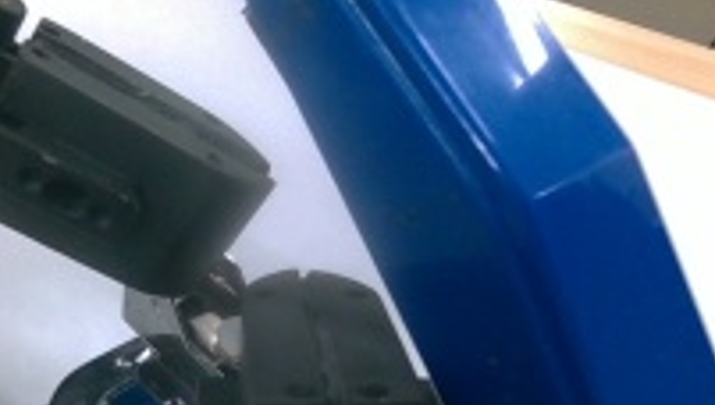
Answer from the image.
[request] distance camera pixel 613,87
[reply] 29.3 cm.
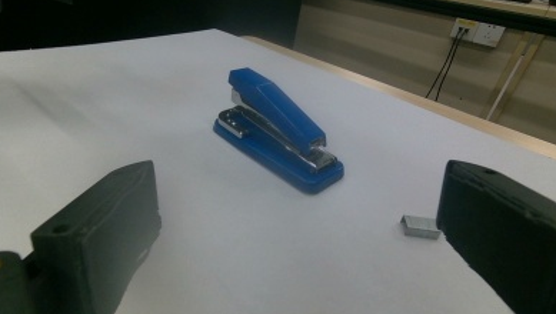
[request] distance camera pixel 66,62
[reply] 42.0 cm.
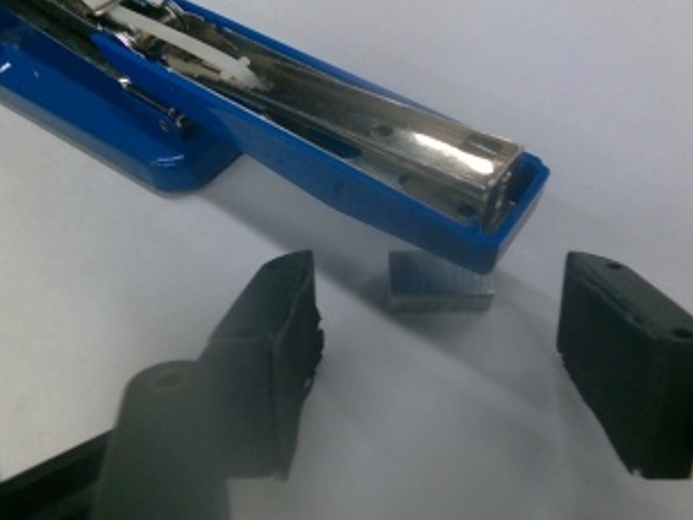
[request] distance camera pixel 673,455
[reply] 6.6 cm.
